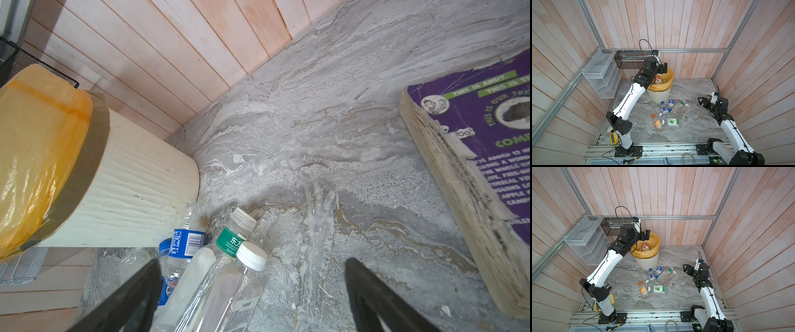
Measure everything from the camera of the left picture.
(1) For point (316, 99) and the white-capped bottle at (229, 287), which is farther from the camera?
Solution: Point (316, 99)
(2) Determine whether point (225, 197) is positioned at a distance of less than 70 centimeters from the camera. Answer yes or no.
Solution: Yes
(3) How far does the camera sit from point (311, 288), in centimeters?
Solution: 22.3 centimeters
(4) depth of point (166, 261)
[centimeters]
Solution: 35.4 centimeters
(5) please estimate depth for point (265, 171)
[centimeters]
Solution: 33.1 centimeters
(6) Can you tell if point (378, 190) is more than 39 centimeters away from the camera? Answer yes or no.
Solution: No
